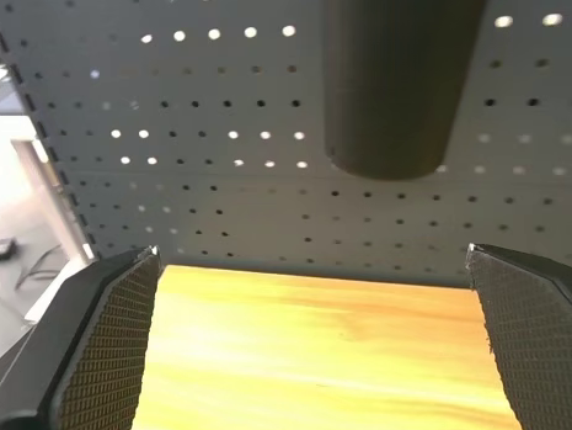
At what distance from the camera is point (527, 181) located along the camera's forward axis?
0.311 meters

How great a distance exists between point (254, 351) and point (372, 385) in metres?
0.087

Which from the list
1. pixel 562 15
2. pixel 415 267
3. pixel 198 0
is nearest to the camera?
pixel 562 15

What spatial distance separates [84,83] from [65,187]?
0.122 m

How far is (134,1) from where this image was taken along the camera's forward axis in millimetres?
297

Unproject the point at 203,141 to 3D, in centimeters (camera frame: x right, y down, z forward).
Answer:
(-6.0, -5.4, 35.5)

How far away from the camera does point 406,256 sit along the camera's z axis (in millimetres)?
378

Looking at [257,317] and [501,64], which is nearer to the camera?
[501,64]

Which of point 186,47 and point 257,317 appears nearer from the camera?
point 186,47

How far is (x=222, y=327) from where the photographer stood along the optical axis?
37.4 cm

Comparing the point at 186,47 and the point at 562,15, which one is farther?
the point at 186,47

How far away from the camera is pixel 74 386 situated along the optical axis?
0.062 m

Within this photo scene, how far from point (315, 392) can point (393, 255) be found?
4.79 inches

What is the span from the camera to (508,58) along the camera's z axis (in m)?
0.264

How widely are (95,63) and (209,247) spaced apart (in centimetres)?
17.3

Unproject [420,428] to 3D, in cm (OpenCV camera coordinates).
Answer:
(8.1, 12.9, 29.4)

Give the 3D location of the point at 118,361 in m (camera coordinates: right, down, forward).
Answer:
(-0.027, 0.023, 0.077)

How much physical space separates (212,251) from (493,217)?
0.228 m

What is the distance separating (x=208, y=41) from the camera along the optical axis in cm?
30.0

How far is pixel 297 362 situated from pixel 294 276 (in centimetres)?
8.5

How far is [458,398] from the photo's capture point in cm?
30.6

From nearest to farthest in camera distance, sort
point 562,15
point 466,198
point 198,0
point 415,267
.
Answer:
point 562,15, point 198,0, point 466,198, point 415,267

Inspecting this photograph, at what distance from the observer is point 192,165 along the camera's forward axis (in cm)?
37.3
